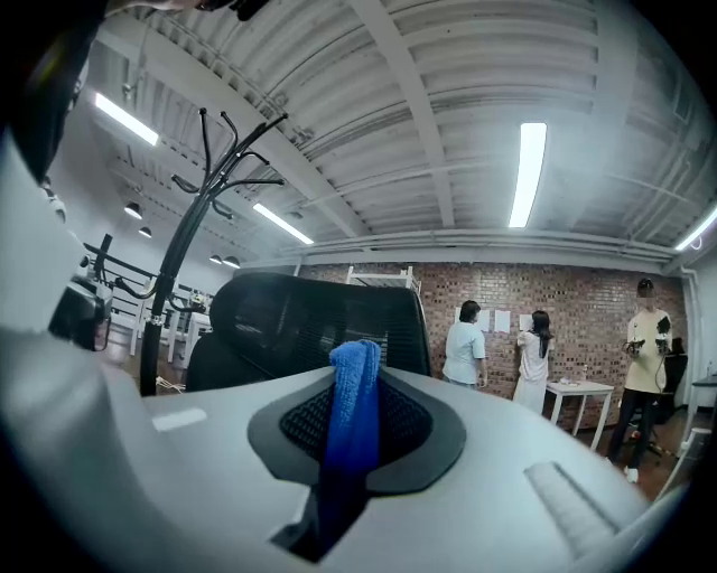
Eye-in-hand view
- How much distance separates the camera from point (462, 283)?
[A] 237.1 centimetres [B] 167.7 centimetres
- [A] 237.1 centimetres
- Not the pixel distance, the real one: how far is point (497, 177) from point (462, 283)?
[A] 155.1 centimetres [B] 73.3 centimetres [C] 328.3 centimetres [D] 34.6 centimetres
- [A] 155.1 centimetres
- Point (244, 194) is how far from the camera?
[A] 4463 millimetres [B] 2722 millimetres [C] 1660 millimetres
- [B] 2722 millimetres
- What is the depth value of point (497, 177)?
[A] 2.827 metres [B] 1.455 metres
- [B] 1.455 metres
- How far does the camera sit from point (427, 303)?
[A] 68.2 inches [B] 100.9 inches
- [B] 100.9 inches
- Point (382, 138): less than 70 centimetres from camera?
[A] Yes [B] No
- [B] No
